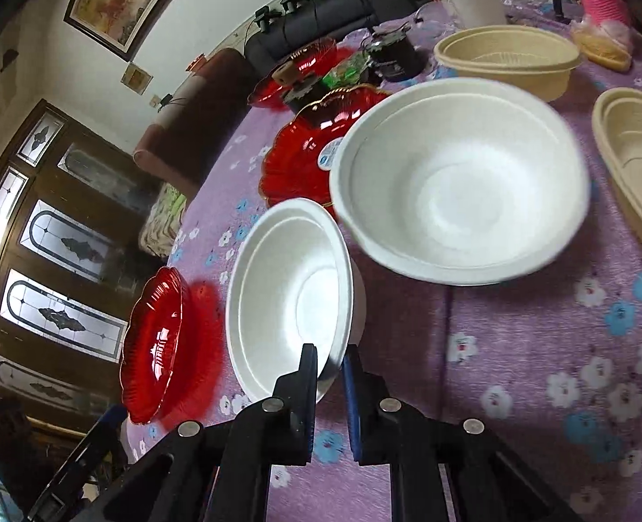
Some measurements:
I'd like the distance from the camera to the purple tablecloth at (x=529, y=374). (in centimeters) Roughly 10.2 centimeters from the viewpoint.
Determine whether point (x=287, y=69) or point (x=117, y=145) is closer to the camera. Point (x=287, y=69) sits closer.
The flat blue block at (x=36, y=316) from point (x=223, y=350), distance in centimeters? I don't see any flat blue block in this image.
